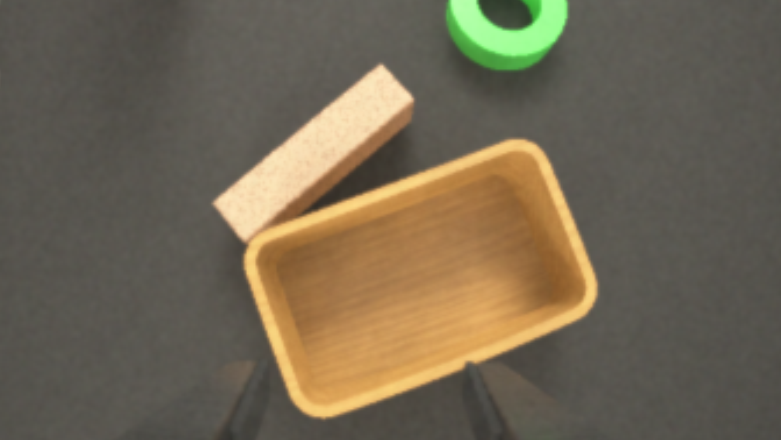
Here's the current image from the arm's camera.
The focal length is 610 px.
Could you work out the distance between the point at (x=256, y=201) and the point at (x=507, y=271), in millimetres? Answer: Approximately 113 mm
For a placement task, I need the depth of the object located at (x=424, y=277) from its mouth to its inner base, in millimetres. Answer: Approximately 47 mm
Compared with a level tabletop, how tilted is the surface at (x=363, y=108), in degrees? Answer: Approximately 0 degrees
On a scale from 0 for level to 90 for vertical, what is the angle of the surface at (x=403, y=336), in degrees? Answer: Approximately 0 degrees
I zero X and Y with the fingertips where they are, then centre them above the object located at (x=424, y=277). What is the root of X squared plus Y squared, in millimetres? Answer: Approximately 33 mm
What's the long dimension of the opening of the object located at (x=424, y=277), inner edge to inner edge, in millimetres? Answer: Approximately 112 mm
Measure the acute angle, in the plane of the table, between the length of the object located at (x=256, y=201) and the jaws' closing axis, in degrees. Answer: Approximately 41 degrees
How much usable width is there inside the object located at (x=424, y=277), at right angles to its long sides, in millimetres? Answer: Approximately 64 mm
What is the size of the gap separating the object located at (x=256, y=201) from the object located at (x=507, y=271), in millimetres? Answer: Approximately 5 mm
